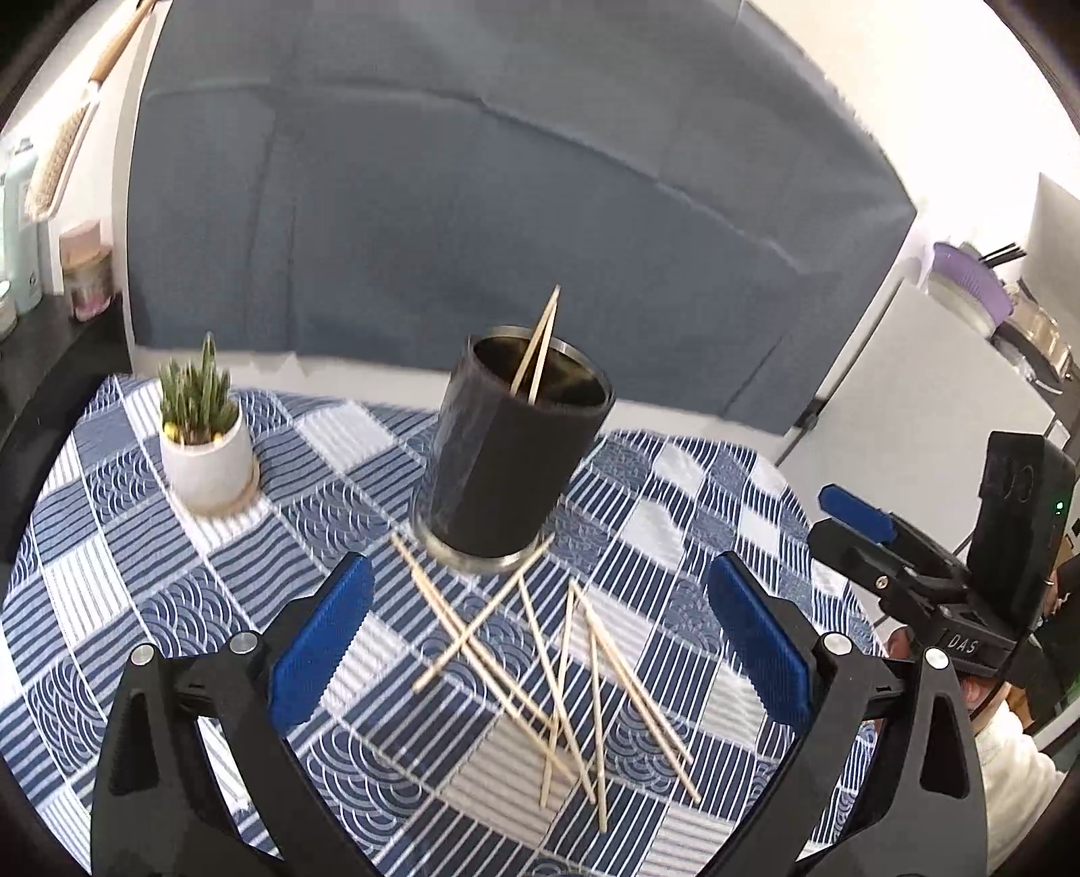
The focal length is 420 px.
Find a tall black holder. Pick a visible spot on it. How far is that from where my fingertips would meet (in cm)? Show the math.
Where the fingertips would meet: pixel (537, 548), depth ≈ 13.1 cm
Tall black holder: pixel (504, 455), depth ≈ 25.0 cm
Ahead = object depth - fingertip depth = 25.0 - 13.1 = 11.9 cm
Right of the fingertips ≈ -2.0 cm
Down from the fingertips ≈ -2.6 cm
Total distance = √(ahead² + right² + down²) = √(11.9² + (-2.0)² + (-2.6)²) = 12.3 cm
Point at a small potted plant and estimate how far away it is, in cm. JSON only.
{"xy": [208, 458], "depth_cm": 21.6}
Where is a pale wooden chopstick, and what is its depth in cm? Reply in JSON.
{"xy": [444, 659], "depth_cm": 25.1}
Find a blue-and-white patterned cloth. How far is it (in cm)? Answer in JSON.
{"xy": [433, 780], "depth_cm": 18.3}
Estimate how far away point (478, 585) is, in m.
0.313
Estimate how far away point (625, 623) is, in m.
0.333
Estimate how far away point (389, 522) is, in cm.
32.4
